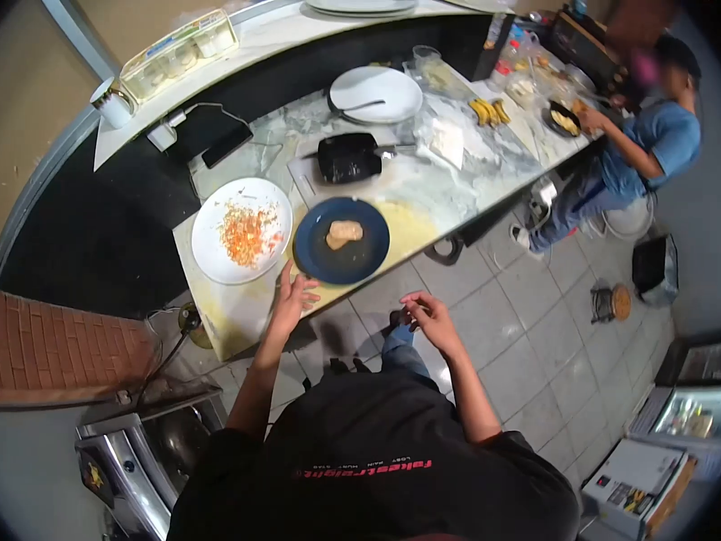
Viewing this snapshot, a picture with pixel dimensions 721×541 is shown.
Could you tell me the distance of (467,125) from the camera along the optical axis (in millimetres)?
713

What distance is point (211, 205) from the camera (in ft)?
2.08

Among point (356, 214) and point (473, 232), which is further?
point (473, 232)

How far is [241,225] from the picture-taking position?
60.7 cm

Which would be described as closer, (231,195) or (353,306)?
(231,195)

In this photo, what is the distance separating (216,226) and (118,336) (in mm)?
1137

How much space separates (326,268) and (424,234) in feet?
0.78

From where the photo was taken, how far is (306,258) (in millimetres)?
614

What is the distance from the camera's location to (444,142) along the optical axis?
0.67m

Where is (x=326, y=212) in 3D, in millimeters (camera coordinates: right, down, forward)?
(-74, -128, 605)

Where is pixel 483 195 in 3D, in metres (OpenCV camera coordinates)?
(0.325, -0.196, 0.660)

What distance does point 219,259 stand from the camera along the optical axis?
601 mm

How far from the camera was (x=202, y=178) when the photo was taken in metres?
0.68

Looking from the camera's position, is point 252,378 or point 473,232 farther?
point 473,232

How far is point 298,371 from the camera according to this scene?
1432 mm

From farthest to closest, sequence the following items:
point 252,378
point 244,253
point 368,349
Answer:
1. point 368,349
2. point 244,253
3. point 252,378

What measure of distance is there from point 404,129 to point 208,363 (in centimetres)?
148.9

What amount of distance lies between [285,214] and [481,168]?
1.768ft

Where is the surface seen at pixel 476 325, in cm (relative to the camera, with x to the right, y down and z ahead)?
(64.7, 30.7, 142.8)

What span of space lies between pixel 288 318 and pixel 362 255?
22.7 centimetres

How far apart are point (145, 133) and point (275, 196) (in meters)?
0.37

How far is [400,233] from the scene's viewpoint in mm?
629

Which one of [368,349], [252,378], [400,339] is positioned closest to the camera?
[252,378]
